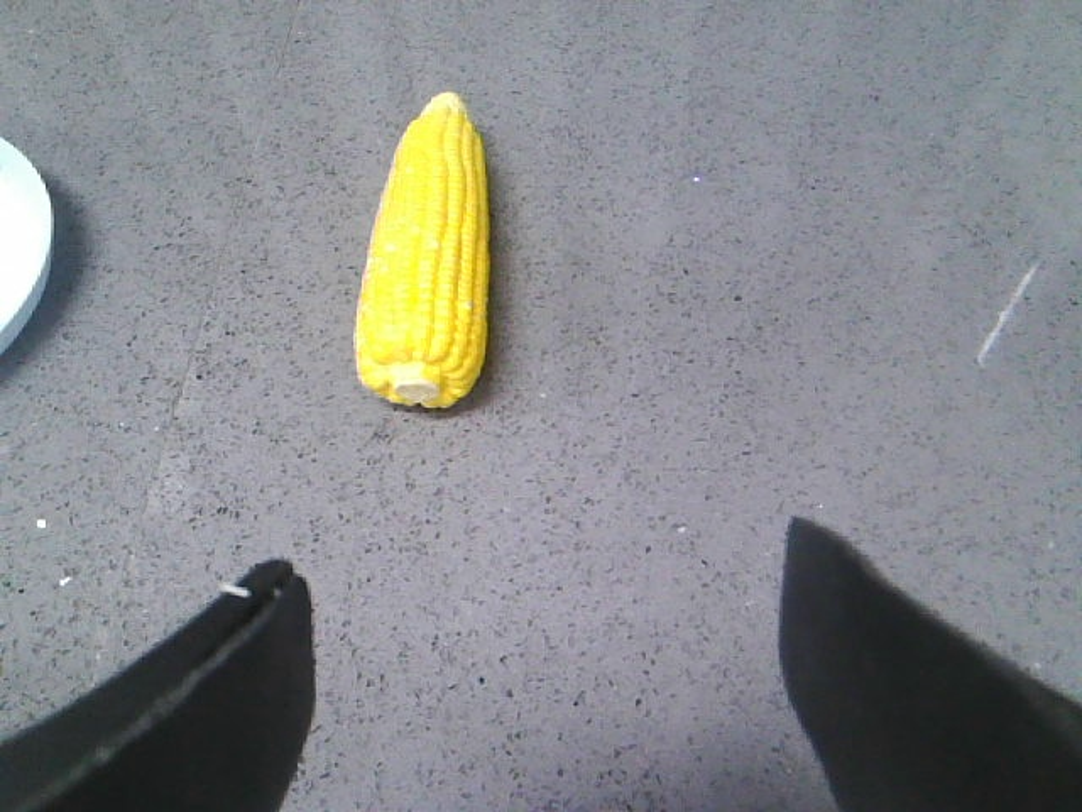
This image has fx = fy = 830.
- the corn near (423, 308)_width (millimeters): 49
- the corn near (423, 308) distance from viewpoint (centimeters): 31.6
